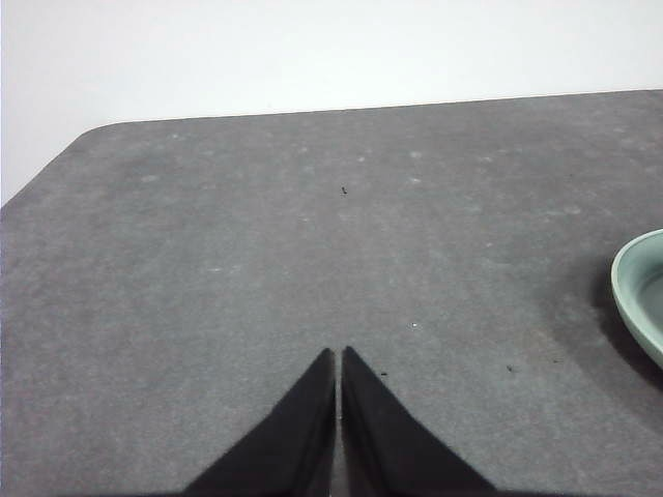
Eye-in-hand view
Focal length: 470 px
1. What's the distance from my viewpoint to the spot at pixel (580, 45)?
676 millimetres from the camera.
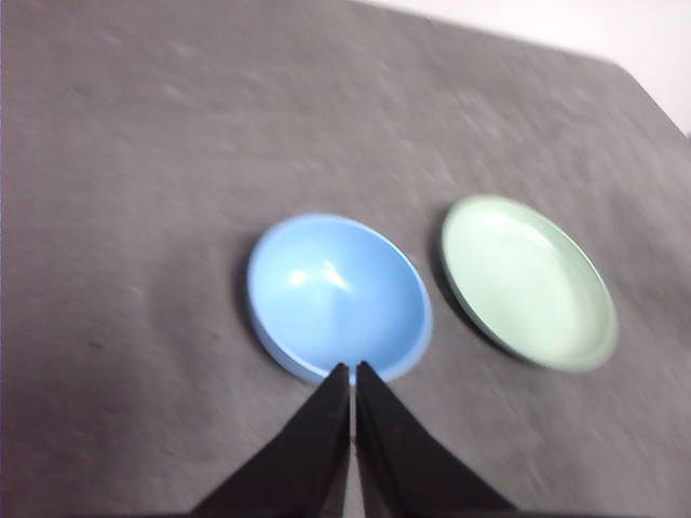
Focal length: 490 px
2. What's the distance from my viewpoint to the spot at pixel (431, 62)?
718 millimetres from the camera.
